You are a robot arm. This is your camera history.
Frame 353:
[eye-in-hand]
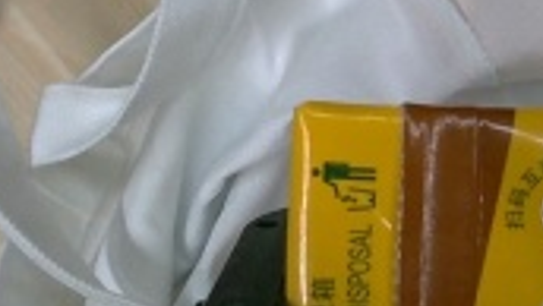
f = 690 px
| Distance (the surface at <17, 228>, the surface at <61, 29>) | 9.0 cm |
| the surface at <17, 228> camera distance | 17.2 cm |
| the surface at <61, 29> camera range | 24.1 cm |
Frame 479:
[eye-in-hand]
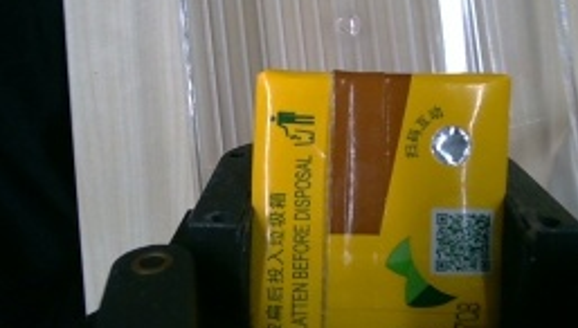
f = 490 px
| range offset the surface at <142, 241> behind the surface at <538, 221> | 19.1 cm |
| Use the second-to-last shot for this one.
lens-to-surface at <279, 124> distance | 18.8 cm |
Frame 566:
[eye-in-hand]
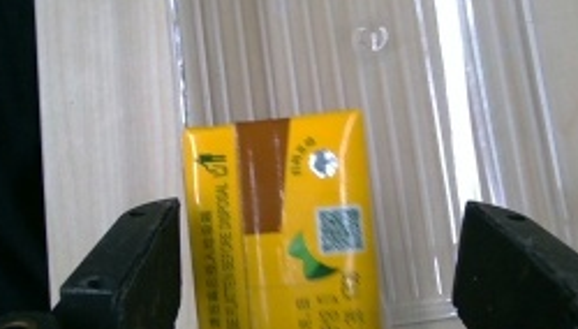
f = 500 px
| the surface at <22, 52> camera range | 26.4 cm |
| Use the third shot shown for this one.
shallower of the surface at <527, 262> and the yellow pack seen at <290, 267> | The surface at <527, 262> |
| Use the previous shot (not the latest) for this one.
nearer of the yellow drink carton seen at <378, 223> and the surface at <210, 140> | The yellow drink carton seen at <378, 223> |
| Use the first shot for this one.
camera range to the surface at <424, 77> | 19.5 cm |
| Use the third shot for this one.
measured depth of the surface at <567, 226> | 22.5 cm |
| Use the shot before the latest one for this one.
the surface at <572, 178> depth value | 27.0 cm |
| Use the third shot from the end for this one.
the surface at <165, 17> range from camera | 17.0 cm |
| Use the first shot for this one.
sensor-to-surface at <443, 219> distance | 7.2 cm |
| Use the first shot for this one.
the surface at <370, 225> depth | 7.4 cm |
